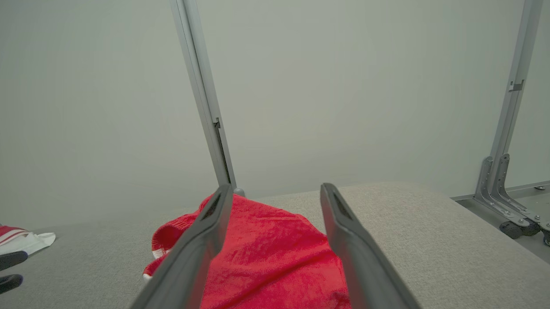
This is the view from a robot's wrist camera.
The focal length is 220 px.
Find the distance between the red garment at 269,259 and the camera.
Roughly 22.5 centimetres
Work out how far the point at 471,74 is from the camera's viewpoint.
Roughly 67.5 centimetres
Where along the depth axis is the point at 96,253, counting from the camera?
Roughly 33.0 centimetres
